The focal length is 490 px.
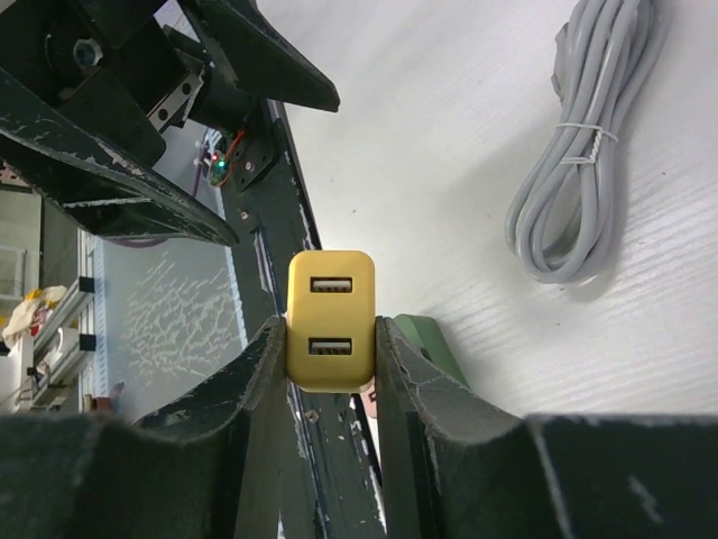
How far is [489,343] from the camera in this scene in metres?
0.317

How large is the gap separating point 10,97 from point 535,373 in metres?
0.289

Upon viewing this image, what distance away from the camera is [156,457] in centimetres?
4.3

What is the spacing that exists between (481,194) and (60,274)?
436.0cm

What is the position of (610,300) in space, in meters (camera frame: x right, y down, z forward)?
(0.139, 0.017, 0.273)

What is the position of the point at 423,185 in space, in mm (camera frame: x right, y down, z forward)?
(49, -64, 374)

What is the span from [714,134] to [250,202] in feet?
1.320

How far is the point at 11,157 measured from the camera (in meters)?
0.178

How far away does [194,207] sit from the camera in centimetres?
18.2

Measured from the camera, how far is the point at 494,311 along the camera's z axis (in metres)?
0.318

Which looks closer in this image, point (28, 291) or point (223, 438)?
point (223, 438)

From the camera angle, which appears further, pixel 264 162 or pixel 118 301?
pixel 118 301

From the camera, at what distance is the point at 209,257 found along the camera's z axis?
1.853ft

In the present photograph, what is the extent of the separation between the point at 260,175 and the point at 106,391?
438 millimetres

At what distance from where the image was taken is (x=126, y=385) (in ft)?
2.173

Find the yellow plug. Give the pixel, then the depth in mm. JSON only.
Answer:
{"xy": [331, 320], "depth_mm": 135}

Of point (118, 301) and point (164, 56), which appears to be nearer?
point (164, 56)

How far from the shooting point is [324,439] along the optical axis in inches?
15.63
